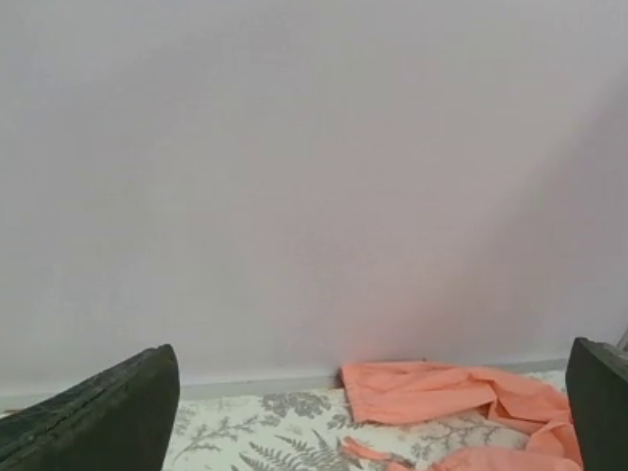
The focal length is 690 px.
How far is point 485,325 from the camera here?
2.923 ft

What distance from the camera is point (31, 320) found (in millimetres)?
667

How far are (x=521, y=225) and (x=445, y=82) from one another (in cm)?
23.1

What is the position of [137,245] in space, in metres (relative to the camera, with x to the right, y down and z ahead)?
(-0.161, 0.010, 0.658)

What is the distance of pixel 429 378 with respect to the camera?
804 mm

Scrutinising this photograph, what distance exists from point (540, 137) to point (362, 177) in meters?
0.211

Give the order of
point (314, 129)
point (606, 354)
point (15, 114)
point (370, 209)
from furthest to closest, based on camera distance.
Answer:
point (370, 209) → point (314, 129) → point (15, 114) → point (606, 354)

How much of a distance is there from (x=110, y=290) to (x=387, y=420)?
326 millimetres

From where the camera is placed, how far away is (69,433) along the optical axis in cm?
10.0

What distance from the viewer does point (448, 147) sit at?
709 mm

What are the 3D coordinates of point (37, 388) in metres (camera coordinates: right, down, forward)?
(-0.275, 0.154, 0.713)

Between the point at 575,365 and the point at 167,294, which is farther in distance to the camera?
the point at 167,294

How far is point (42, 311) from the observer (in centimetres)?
66.6

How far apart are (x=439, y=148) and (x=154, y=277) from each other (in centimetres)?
31.1

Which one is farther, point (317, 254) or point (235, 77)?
point (317, 254)

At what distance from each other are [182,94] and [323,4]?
0.139 meters

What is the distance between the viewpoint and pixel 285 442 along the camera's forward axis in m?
0.714

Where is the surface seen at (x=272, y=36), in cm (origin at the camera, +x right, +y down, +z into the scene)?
(-3.3, -16.5, 58.8)

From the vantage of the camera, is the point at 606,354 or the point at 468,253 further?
the point at 468,253

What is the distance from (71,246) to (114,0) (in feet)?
0.726

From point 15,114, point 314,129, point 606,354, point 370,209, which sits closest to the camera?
point 606,354

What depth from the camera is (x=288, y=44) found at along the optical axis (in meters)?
0.597

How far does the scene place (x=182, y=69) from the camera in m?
0.581
